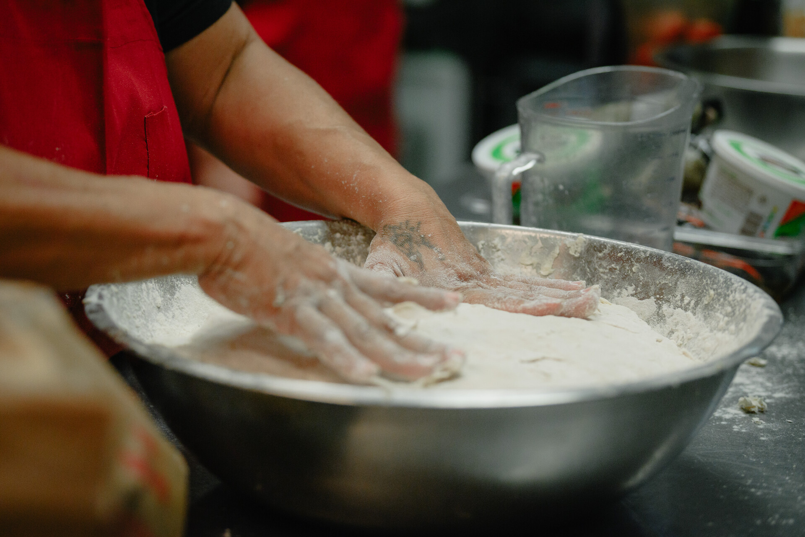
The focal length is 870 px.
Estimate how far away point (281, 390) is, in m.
0.357
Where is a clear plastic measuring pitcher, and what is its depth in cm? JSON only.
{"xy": [603, 154], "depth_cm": 72.8}
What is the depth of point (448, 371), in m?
0.421
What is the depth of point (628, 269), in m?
0.584
